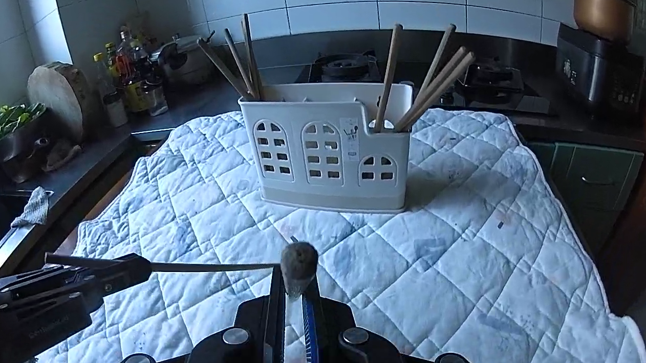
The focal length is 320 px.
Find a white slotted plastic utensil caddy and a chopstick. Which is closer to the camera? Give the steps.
White slotted plastic utensil caddy: pixel (317, 152), depth ≈ 35.1 cm
Chopstick: pixel (380, 117), depth ≈ 30.6 cm
Depths: 30.6 < 35.1
Answer: chopstick
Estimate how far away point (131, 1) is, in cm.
103.7
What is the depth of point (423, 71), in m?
0.885
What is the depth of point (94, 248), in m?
0.398
